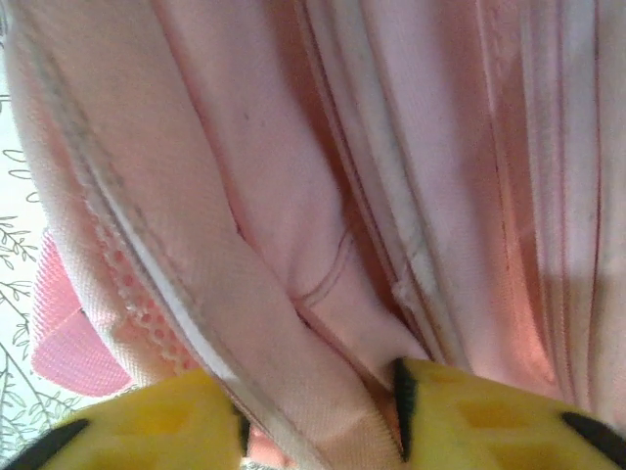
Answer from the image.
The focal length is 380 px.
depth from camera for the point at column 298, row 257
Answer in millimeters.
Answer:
About 78 mm
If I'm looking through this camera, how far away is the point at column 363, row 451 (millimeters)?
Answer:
About 74 mm
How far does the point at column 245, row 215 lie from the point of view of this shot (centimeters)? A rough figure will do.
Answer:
About 7 cm
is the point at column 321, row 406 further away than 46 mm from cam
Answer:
Yes
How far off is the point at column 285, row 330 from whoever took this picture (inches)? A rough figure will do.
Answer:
About 3 in
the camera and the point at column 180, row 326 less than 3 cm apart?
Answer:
No
